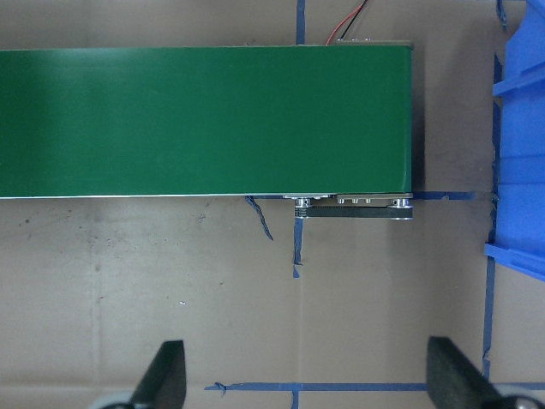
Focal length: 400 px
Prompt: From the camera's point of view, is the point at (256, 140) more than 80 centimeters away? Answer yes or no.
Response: no

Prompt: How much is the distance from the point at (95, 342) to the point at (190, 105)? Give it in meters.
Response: ~0.317 meters

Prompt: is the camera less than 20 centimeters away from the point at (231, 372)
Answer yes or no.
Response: no

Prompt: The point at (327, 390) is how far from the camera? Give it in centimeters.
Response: ~49.8 centimeters

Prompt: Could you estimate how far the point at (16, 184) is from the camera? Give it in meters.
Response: ~0.410 meters

